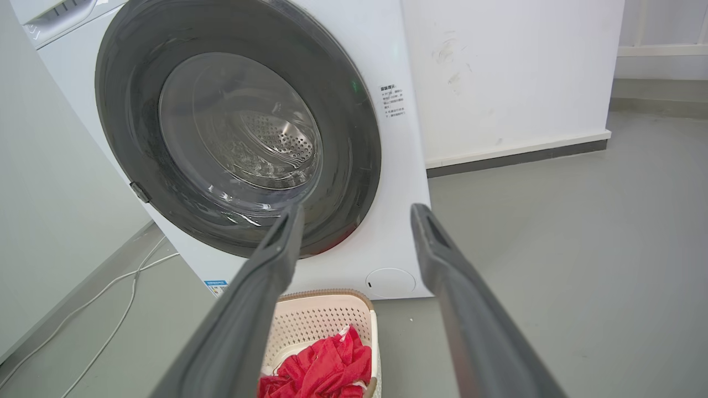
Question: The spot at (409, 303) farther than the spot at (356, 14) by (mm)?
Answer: 337mm.

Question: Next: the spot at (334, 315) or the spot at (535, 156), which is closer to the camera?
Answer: The spot at (334, 315).

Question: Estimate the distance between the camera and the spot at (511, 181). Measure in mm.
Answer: 967mm.

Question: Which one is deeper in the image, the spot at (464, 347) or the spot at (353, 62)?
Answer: The spot at (353, 62).

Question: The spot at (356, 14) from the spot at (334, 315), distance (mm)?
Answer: 571mm.

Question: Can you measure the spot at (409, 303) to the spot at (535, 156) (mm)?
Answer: 759mm.

